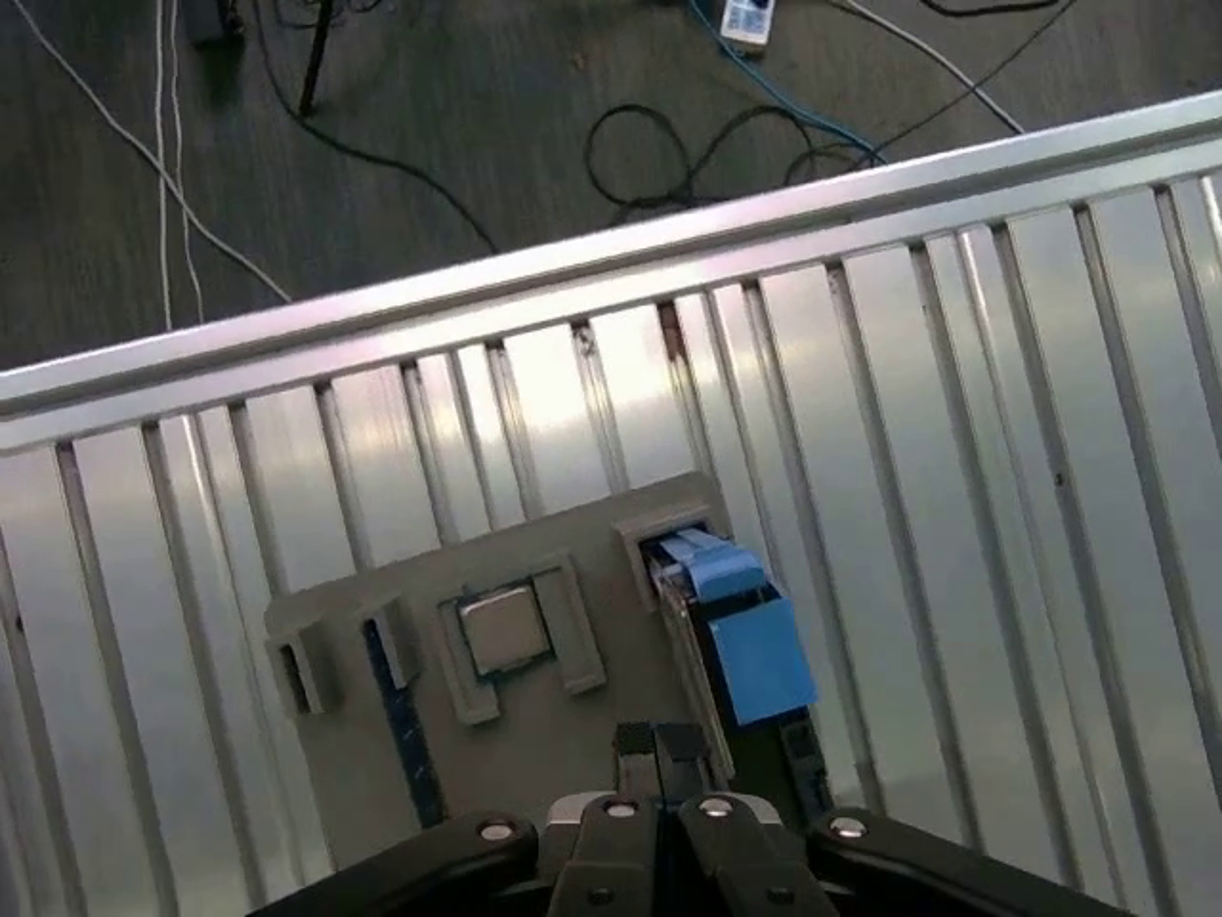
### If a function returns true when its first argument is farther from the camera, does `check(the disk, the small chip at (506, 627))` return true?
No.

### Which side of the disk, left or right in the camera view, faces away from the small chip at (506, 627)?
Right.

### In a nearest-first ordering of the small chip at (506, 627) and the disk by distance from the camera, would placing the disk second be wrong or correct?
Wrong.

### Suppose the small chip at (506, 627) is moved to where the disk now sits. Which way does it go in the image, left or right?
Right.

